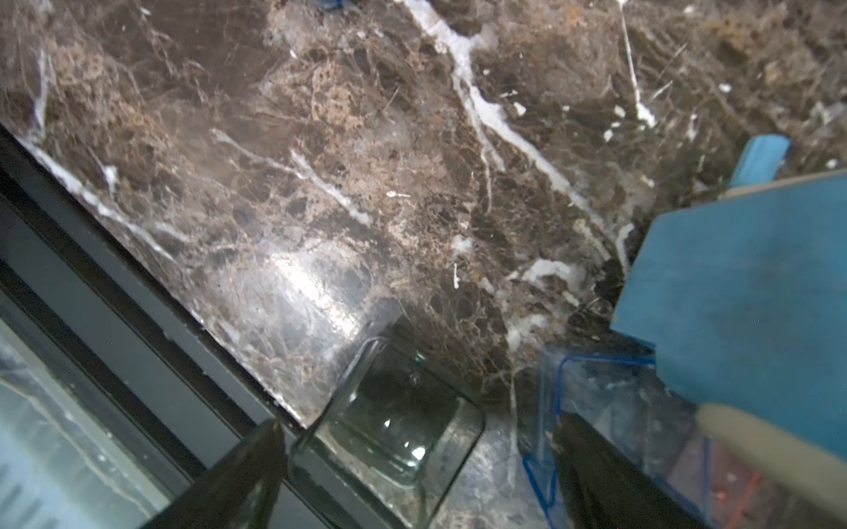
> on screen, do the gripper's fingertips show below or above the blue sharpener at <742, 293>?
In the 2D image, the gripper's fingertips are below the blue sharpener at <742, 293>.
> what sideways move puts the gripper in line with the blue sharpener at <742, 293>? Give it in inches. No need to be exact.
With respect to the gripper tips, the lateral displacement of the blue sharpener at <742, 293> is 3 in right.
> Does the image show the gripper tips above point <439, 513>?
Yes.
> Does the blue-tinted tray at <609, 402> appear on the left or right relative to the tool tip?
For alignment with the blue-tinted tray at <609, 402>, the direction of travel is right.
